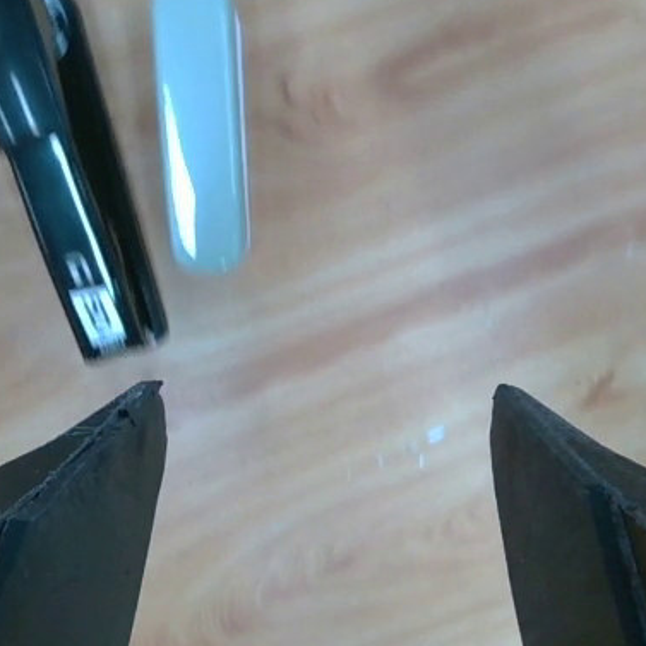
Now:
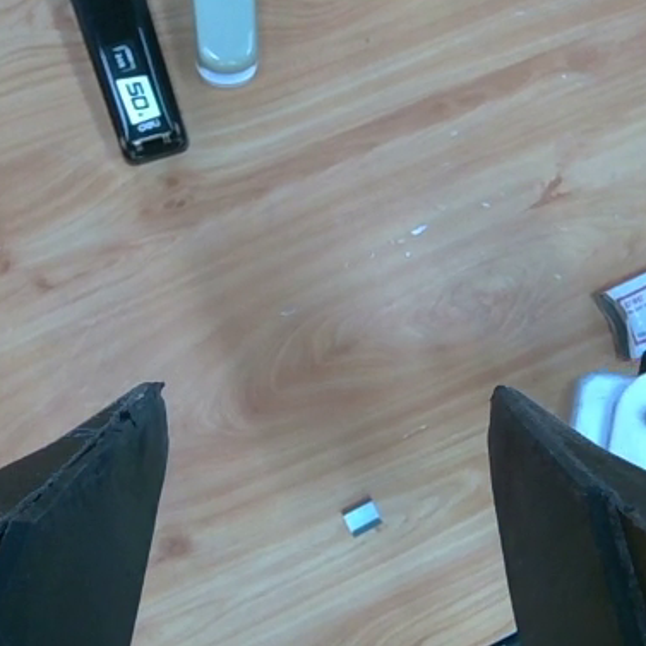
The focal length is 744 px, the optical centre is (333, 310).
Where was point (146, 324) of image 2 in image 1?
hidden
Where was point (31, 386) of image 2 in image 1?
out of view
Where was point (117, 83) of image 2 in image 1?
[72, 293]
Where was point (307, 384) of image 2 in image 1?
[297, 602]
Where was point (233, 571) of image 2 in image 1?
out of view
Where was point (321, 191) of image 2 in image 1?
[322, 387]
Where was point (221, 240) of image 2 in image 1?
[204, 443]
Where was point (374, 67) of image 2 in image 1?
[394, 240]
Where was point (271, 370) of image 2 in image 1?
[257, 587]
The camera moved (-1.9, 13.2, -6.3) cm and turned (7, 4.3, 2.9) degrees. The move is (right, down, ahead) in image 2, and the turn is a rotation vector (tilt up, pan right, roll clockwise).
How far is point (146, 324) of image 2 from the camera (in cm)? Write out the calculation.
Match in image 1: hidden, so can't triangulate
Depth ≈ 35.9 cm
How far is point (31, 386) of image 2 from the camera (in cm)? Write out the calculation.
Match in image 1: out of view, so can't triangulate
Depth ≈ 35.0 cm
